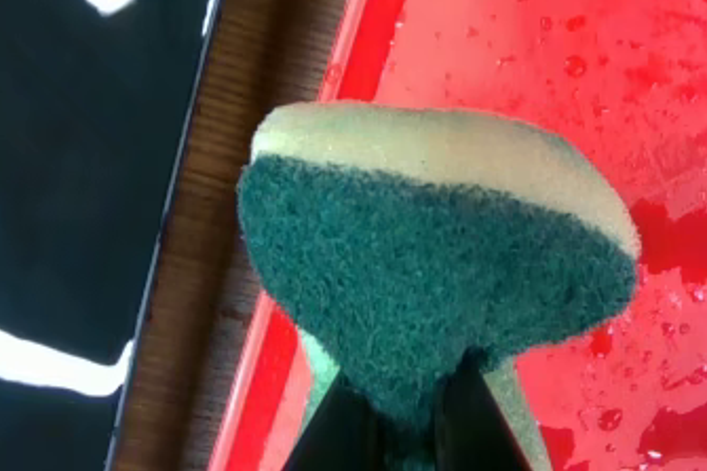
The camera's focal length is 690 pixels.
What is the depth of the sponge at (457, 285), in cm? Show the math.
Actual size ≈ 4.5 cm
Endpoints: (302, 329), (636, 236)
Apparent size = √((636 − 302)² + (329 − 236)²) = 347 px
Distance = focal length × actual size ÷ apparent size = 690 × 4.5 ÷ 347 = 8.9 cm
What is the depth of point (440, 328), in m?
0.08
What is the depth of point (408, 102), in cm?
18.0
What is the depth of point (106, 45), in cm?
17.1
